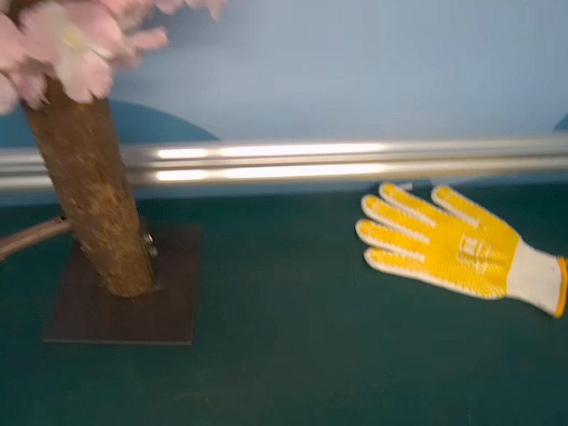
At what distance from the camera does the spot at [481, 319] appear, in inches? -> About 14.8 inches
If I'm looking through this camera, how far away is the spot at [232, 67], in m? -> About 0.379 metres
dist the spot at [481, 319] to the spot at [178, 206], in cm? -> About 34.2 centimetres
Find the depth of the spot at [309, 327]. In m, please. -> About 0.352 metres
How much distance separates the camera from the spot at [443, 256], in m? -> About 0.409 metres
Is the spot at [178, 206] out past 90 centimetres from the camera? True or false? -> False
